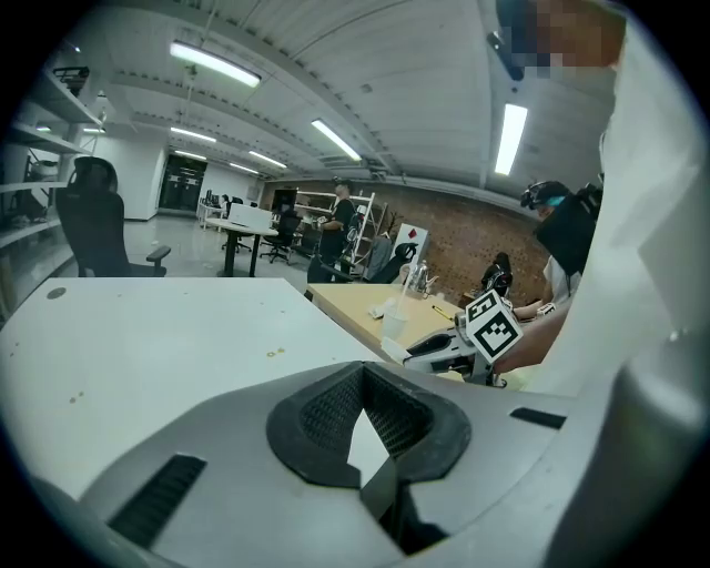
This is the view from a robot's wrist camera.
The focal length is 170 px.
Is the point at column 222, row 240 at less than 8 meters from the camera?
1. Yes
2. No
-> 1. Yes
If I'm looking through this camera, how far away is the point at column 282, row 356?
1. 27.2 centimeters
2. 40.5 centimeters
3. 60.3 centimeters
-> 1. 27.2 centimeters
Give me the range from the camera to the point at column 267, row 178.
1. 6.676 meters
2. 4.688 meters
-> 2. 4.688 meters
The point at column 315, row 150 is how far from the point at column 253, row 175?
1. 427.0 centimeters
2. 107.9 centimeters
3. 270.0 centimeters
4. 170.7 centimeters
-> 3. 270.0 centimeters
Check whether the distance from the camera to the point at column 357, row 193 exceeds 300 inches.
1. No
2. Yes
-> 1. No
